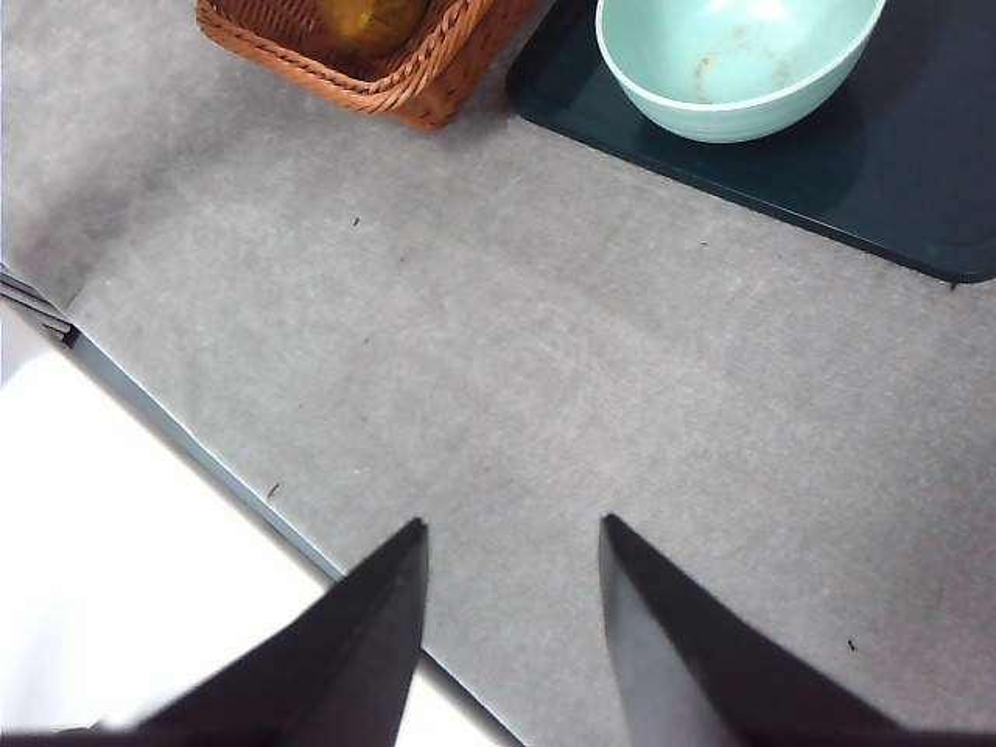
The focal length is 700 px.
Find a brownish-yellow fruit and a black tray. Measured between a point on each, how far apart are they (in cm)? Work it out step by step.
Brownish-yellow fruit: at (361, 27), depth ~ 39.9 cm
Black tray: at (887, 171), depth ~ 31.1 cm
Difference across the image ~ 27.2 cm
Depth difference = 39.9 - 31.1 = 8.8 cm
Total distance = sqrt(difference across the image**2 + depth difference**2) = sqrt(27.2**2 + 8.8**2) = 28.6 cm
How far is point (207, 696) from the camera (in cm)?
7.2
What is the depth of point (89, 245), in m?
0.48
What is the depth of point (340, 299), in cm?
39.1
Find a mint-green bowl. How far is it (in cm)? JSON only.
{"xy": [721, 70], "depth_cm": 35.3}
